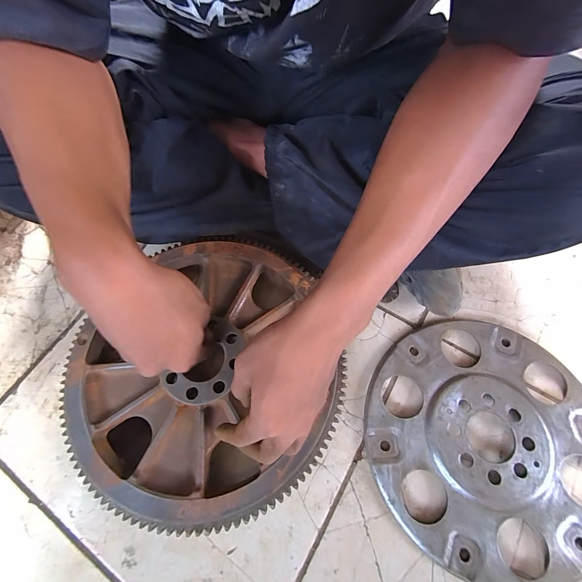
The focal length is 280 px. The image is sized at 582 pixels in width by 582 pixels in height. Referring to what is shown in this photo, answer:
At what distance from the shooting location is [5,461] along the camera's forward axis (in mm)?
321

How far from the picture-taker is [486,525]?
279 mm

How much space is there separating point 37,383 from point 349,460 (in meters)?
0.400

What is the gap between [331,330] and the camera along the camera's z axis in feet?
0.679

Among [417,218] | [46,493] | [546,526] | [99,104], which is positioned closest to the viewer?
[417,218]

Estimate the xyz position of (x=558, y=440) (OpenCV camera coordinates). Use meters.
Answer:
(0.296, 0.165, 0.306)

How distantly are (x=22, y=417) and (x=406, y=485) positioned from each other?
0.460 meters

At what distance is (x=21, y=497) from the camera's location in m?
0.310

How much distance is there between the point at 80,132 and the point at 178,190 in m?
0.107

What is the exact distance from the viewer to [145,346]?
0.213 m

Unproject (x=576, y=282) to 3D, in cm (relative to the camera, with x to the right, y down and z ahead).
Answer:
(40.4, -1.2, 39.2)

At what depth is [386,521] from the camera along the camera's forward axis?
28.9 cm

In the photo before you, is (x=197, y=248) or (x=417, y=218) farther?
(x=197, y=248)

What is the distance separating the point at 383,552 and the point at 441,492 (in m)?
0.085

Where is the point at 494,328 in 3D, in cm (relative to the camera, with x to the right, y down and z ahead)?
(26.3, 4.9, 35.7)

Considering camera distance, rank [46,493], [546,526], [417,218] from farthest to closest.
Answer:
[46,493], [546,526], [417,218]

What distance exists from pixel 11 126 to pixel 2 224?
37.0 cm

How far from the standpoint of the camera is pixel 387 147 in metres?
0.217

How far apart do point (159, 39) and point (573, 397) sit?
0.635 meters

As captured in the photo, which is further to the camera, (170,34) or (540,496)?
(170,34)

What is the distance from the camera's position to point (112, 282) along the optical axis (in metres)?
0.184

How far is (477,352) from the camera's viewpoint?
350mm

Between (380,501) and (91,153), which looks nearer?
(91,153)
